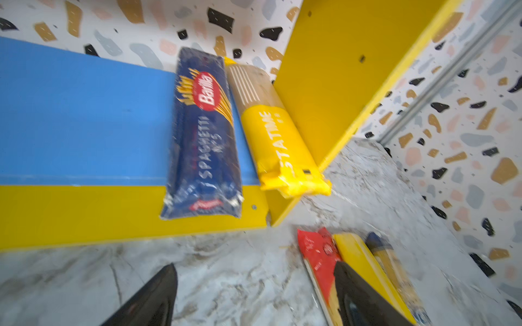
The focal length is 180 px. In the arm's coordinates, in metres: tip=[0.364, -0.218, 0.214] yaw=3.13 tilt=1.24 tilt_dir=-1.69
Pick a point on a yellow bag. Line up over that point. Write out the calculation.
Yellow bag: at (279, 141)
Spot straight below the gripper: (207, 324)
Error right in the picture ≈ 0.033 m
Error up in the picture ≈ 0.137 m
Picture right, in the arm's axes = (cos(yaw), sin(yaw)) = (cos(3.13), sin(3.13)) = (-1.000, 0.012)
Picture up, in the arm's axes = (-sin(yaw), cos(yaw)) = (-0.012, -1.000)
Move = error right * picture right + error up * picture up = 0.033 * (-1.000, 0.012) + 0.137 * (-0.012, -1.000) = (-0.035, -0.137) m
Goal = tip + move = (0.364, -0.218) + (-0.035, -0.137) = (0.329, -0.355) m
Length of the move = sqrt((-0.035)^2 + (-0.137)^2) = 0.141 m
Lined up before the move (within 0.02 m)? 0.141 >= 0.02, so no
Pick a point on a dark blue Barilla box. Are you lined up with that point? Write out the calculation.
Dark blue Barilla box: at (203, 135)
Spot straight below the gripper: (207, 324)
Error right in the picture ≈ -0.046 m
Error up in the picture ≈ 0.110 m
Picture right, in the arm's axes = (cos(yaw), sin(yaw)) = (cos(3.13), sin(3.13)) = (-1.000, 0.012)
Picture up, in the arm's axes = (-sin(yaw), cos(yaw)) = (-0.012, -1.000)
Move = error right * picture right + error up * picture up = -0.046 * (-1.000, 0.012) + 0.110 * (-0.012, -1.000) = (0.045, -0.111) m
Goal = tip + move = (0.364, -0.218) + (0.045, -0.111) = (0.409, -0.329) m
Length of the move = sqrt(0.045^2 + (-0.111)^2) = 0.120 m
Lined up (within 0.02 m)? 0.120 >= 0.02, so no
